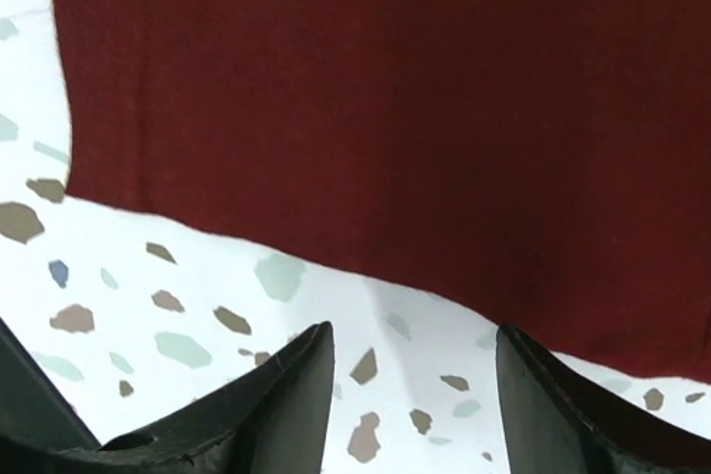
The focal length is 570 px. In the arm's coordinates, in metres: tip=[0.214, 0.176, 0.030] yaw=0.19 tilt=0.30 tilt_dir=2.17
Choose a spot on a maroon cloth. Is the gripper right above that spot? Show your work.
Maroon cloth: pixel (584, 127)
Spot straight below the gripper: (423, 286)
Offset right in the picture ≈ 0.038 m
Offset up in the picture ≈ 0.051 m
Picture right, in the arm's axes = (cos(yaw), sin(yaw)) = (cos(0.19), sin(0.19)) = (0.982, 0.189)
Picture up, in the arm's axes = (-sin(yaw), cos(yaw)) = (-0.189, 0.982)
Move = offset right × picture right + offset up × picture up = 0.038 × (0.982, 0.189) + 0.051 × (-0.189, 0.982) = (0.028, 0.057) m
New position = tip + move = (0.214, 0.176) + (0.028, 0.057) = (0.242, 0.233) m
Length of the move = √(0.028² + 0.057²) = 0.064 m
Lined up (within 0.02 m)? 0.064 ≥ 0.02, so no
